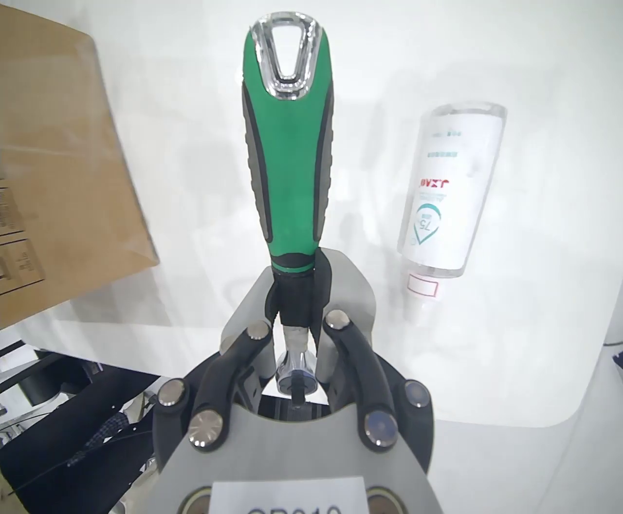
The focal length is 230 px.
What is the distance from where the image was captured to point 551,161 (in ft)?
0.444

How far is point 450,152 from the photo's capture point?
0.120 metres

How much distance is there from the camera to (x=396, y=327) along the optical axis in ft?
0.672

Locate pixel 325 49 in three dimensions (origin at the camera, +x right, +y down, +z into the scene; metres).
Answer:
(0.005, -0.057, 0.061)

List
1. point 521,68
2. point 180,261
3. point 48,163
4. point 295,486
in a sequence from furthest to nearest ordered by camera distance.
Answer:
point 180,261
point 48,163
point 521,68
point 295,486

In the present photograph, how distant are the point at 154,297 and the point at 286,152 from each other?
301 millimetres

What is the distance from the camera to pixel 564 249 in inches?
5.83

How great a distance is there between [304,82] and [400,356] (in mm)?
221

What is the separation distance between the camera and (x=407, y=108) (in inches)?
5.93

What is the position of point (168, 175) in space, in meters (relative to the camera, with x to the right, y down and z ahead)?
(-0.135, -0.079, 0.227)

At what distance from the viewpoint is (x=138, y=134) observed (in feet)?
0.724

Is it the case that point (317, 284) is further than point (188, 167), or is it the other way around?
point (188, 167)

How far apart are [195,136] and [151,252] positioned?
0.140 m

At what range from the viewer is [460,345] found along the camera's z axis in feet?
0.631

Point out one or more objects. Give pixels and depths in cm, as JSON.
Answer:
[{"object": "box", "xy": [59, 170], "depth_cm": 18.2}]

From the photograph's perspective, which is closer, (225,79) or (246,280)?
(225,79)

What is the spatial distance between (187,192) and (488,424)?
0.377m

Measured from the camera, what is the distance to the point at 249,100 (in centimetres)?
6.6
